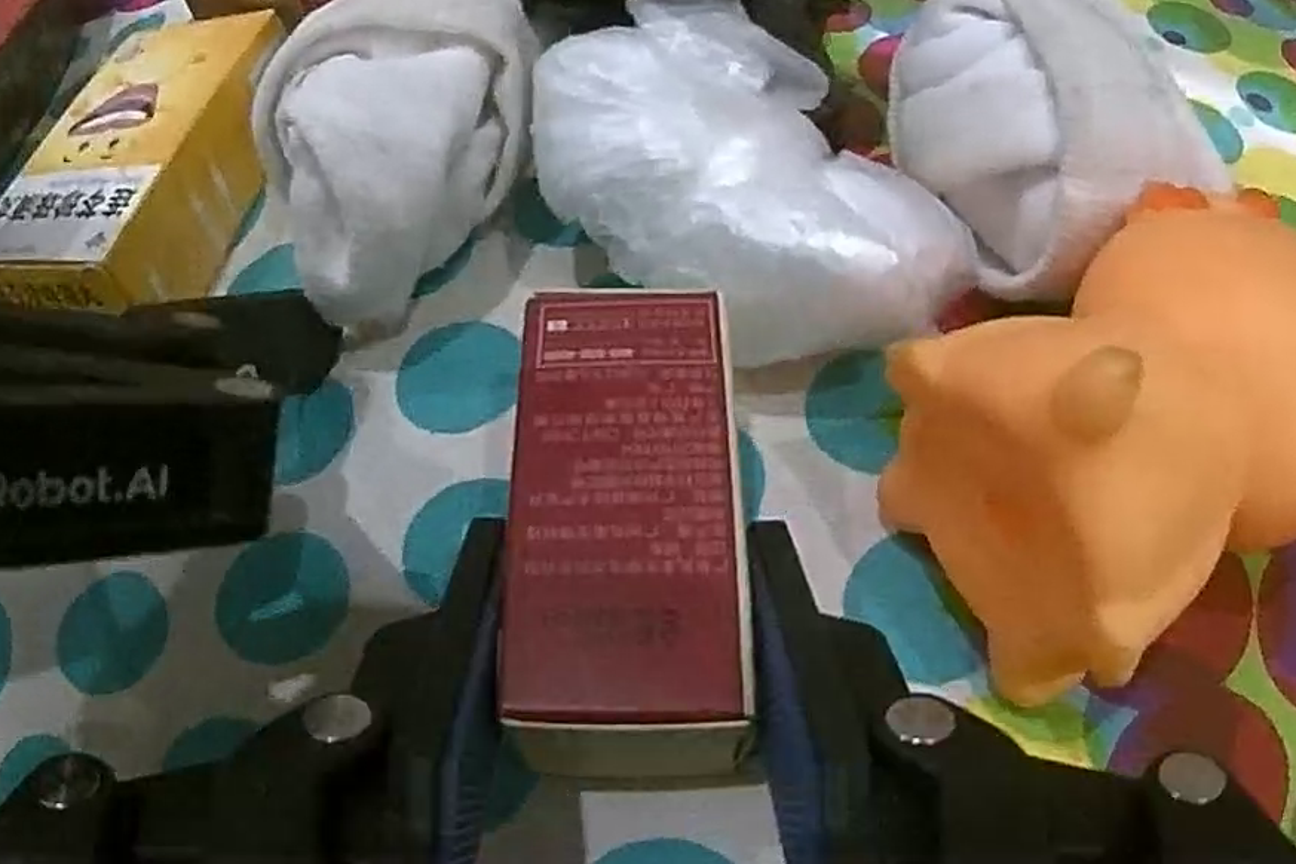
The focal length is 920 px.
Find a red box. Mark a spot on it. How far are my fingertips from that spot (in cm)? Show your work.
Where the fingertips would meet: at (631, 552), depth: about 12.9 cm
Red box: at (627, 495), depth: about 10.9 cm
Ahead = object depth - fingertip depth = 10.9 - 12.9 = -2.0 cm
Right of the fingertips: about -0.1 cm
Down from the fingertips: about -1.3 cm
Straight-line distance = sqrt(ahead^2 + right^2 + down^2) = sqrt((-2.0)^2 + (-0.1)^2 + (-1.3)^2) = 2.4 cm
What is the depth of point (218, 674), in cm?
12.9
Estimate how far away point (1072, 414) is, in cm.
8.5
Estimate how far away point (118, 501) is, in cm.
8.6
